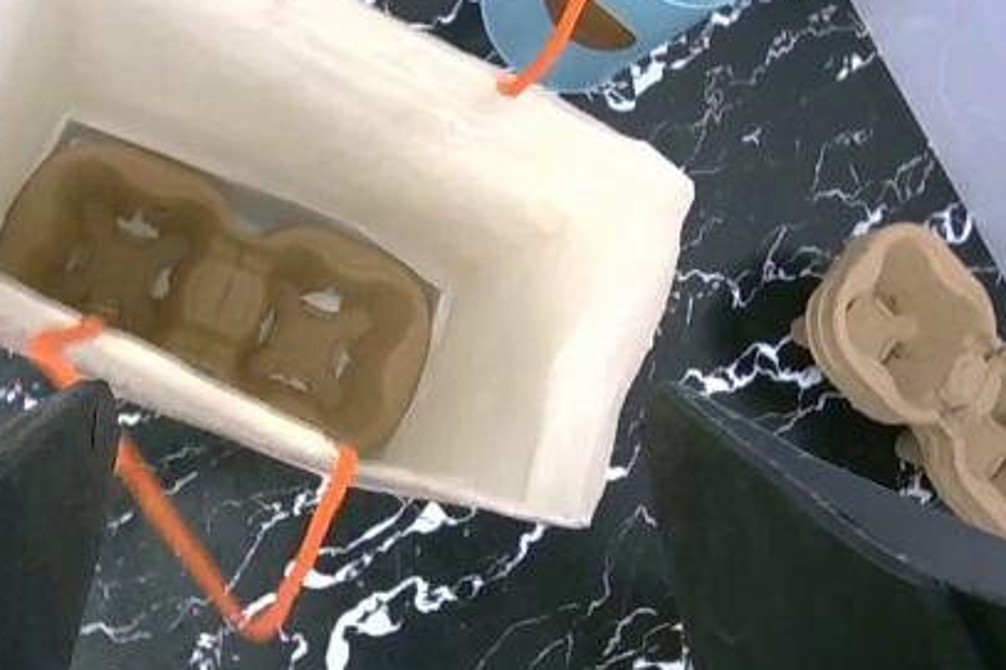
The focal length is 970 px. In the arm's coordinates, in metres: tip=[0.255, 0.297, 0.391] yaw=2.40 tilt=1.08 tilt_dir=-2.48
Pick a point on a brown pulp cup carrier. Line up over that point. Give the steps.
Brown pulp cup carrier: pixel (218, 285)
Going straight down, the gripper lands at: (176, 435)
Offset right in the image ≈ 0.015 m
Offset up in the image ≈ 0.072 m
Image right, in the arm's axes = (cos(yaw), sin(yaw)) = (cos(2.40), sin(2.40)) = (-0.737, 0.675)
Image up, in the arm's axes = (-sin(yaw), cos(yaw)) = (-0.675, -0.737)
Move = offset right × image right + offset up × image up = 0.015 × (-0.737, 0.675) + 0.072 × (-0.675, -0.737) = (-0.060, -0.043) m
Target = tip + move = (0.255, 0.297) + (-0.060, -0.043) = (0.195, 0.254) m
Length of the move = √((-0.060)² + (-0.043)²) = 0.074 m
Lined up before moving (within 0.02 m)? 0.074 ≥ 0.02, so no
